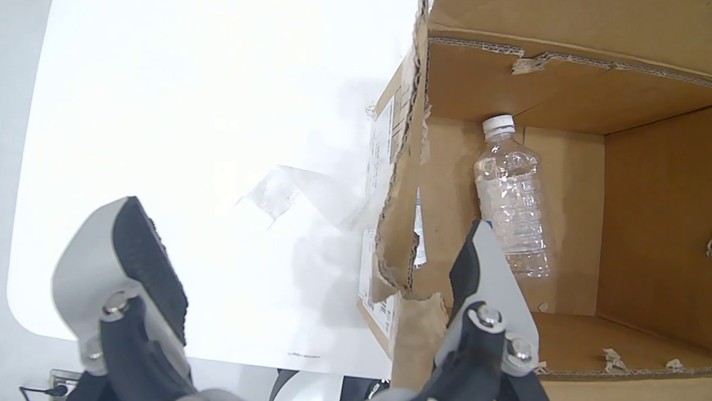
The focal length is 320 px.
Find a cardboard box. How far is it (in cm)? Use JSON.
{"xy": [590, 9], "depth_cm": 18.0}
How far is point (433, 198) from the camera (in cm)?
37.6
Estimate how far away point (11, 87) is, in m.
0.935
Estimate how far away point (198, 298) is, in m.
0.366
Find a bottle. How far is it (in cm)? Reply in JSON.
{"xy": [507, 166], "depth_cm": 33.2}
